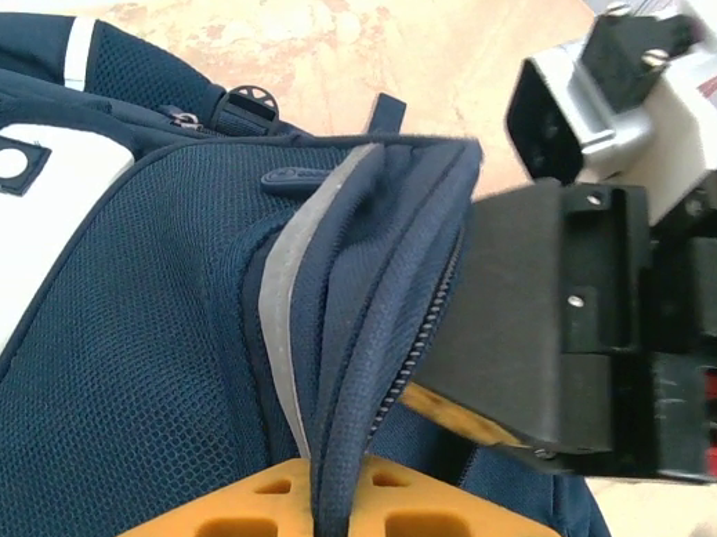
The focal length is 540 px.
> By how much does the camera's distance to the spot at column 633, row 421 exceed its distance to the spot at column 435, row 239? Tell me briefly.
Around 2.6 centimeters deeper.
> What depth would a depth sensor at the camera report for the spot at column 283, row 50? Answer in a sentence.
It's about 43.3 centimeters away.
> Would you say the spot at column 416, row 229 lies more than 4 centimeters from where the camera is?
yes
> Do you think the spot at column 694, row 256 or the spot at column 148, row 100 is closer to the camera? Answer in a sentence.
The nearer one is the spot at column 694, row 256.
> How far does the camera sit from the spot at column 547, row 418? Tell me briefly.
Approximately 10.3 centimeters.
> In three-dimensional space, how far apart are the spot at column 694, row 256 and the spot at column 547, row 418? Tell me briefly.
Around 4.6 centimeters.
